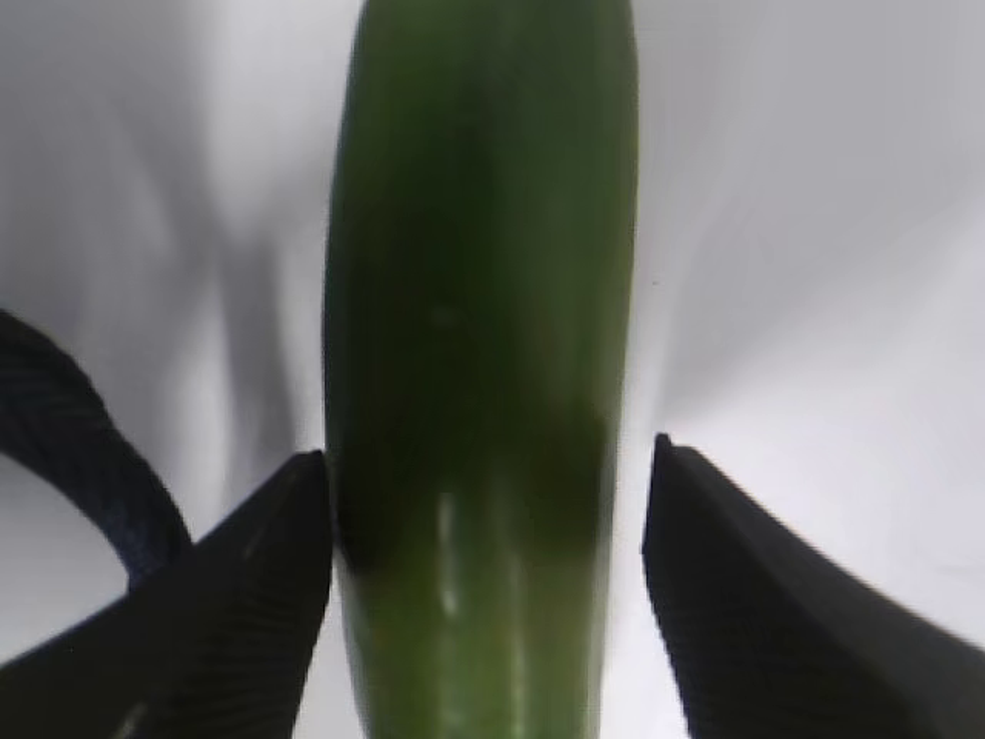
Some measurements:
Relative to the camera, the cucumber located at 479,308 sits at a depth of 4 inches.
Aiming the end effector at the cucumber located at 479,308 requires, in the camera image, a move up.
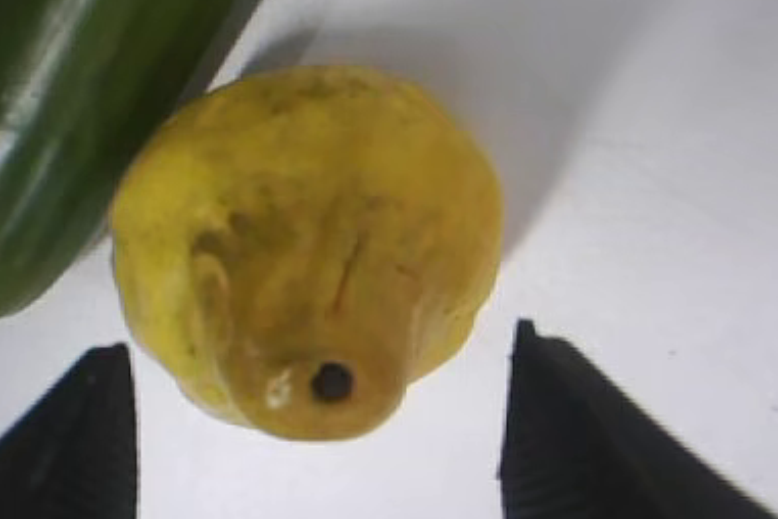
Relative to the camera, the pear sits at a depth of 6 inches.
Aiming the end effector at the cucumber requires, in the camera image, a move up.
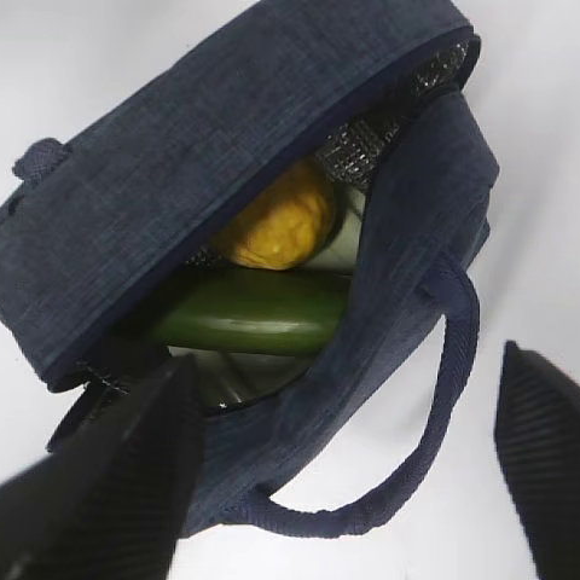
Relative to the camera, the pale lunch box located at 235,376 sits at a depth of 11 inches.
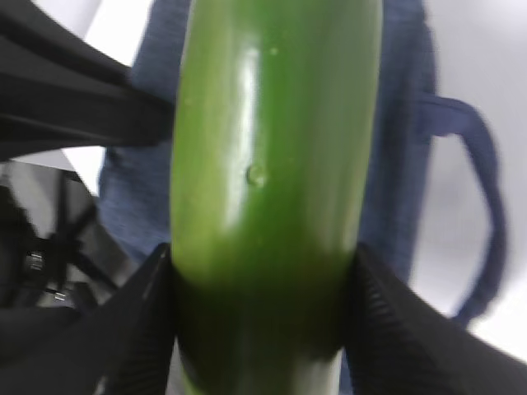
Relative to the camera, the cucumber located at 272,164 sits at a depth of 3 inches.
